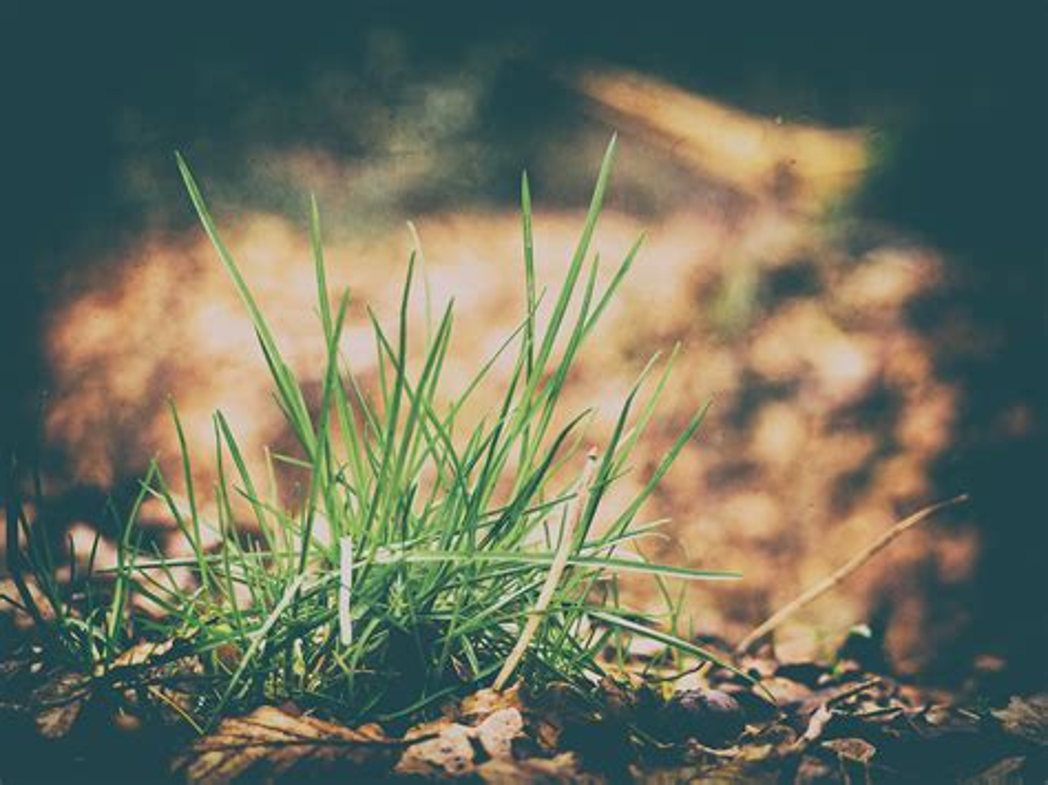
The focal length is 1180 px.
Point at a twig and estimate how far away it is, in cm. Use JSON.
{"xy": [553, 571], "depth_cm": 31.6}
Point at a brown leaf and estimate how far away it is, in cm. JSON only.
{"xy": [489, 702], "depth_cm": 33.1}
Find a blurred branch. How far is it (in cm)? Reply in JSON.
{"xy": [841, 573], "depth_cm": 38.2}
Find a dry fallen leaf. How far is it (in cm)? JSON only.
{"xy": [441, 752], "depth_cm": 30.4}
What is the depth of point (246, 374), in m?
0.455
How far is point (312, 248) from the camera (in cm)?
46.8
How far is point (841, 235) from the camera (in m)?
0.467
